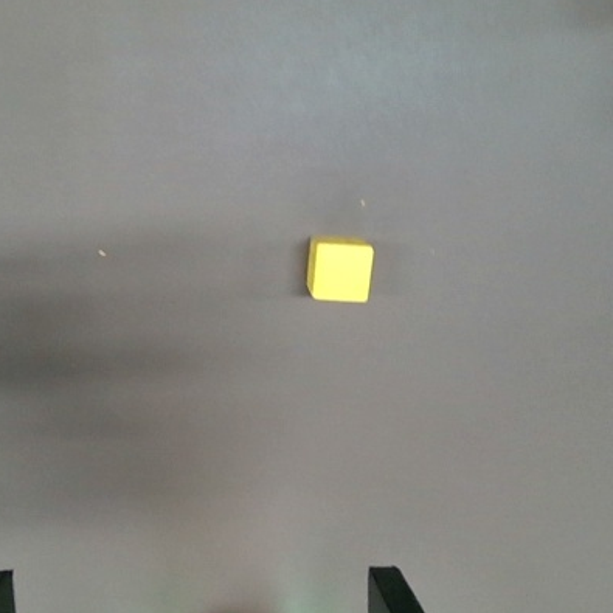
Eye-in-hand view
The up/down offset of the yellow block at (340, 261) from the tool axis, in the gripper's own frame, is 0.10 meters up.
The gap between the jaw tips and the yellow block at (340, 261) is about 0.40 meters.
